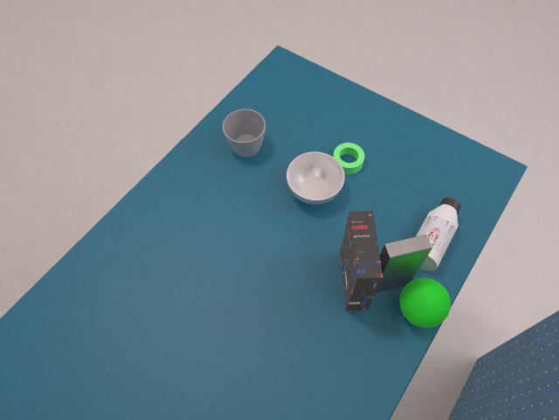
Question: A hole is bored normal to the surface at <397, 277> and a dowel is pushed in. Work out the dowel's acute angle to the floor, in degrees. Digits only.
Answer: 0

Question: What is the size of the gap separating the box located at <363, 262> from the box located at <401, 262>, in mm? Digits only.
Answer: 7

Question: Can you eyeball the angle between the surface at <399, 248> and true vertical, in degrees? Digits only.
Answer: 90

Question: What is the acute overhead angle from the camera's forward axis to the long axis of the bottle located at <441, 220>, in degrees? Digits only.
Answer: 34

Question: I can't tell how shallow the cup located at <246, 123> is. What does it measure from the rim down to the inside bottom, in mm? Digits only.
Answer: 52

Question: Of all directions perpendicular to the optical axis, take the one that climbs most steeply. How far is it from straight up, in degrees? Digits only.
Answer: 60

